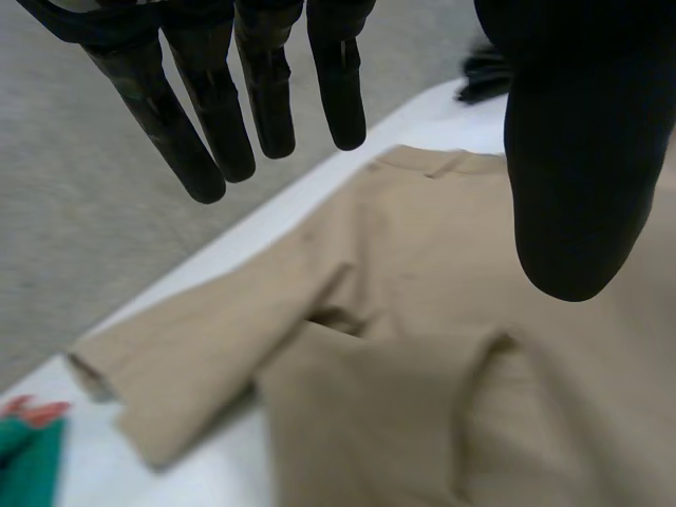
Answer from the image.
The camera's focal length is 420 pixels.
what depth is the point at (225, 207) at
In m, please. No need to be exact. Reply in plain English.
The camera depth at the point at (225, 207) is 0.69 meters.
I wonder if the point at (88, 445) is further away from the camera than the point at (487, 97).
no
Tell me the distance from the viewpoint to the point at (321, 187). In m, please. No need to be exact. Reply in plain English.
The camera's distance to the point at (321, 187) comes out to 0.64 meters.
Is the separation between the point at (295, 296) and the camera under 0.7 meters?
yes
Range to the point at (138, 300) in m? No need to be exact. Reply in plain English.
From where the picture was taken, the point at (138, 300) is about 0.61 meters away.
